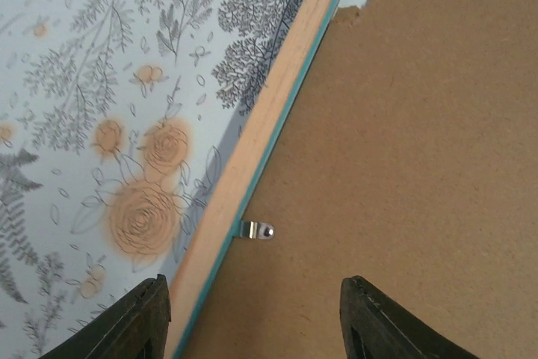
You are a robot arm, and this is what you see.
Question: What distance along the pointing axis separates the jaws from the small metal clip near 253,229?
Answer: 2.2 inches or so.

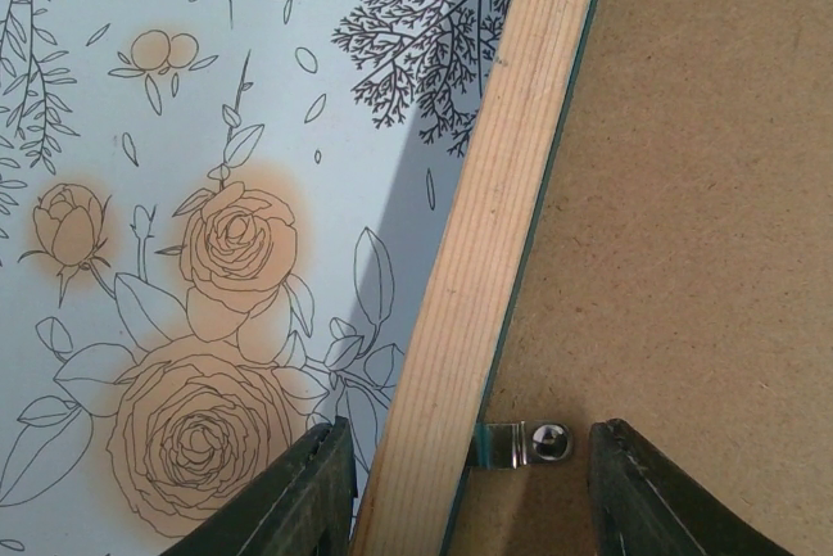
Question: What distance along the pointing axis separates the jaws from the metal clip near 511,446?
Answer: 0.2 inches or so.

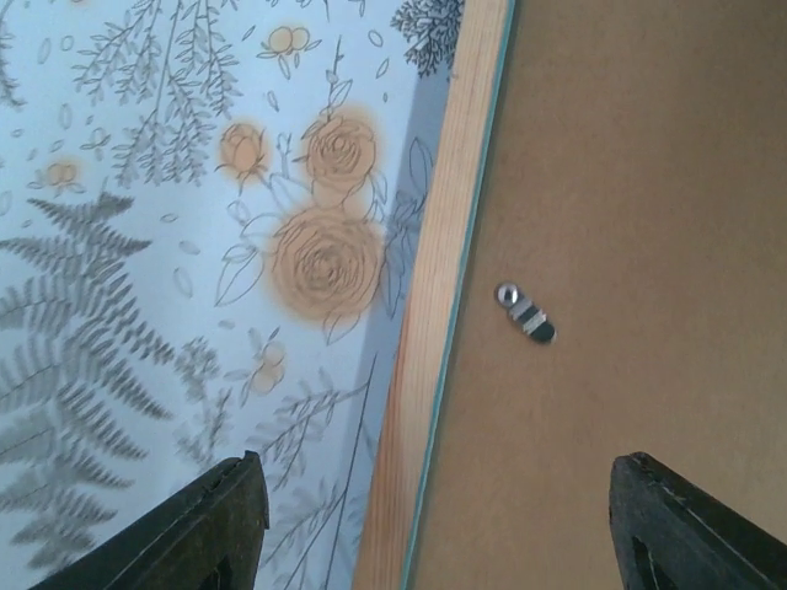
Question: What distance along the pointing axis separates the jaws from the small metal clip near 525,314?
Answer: 3.0 inches or so.

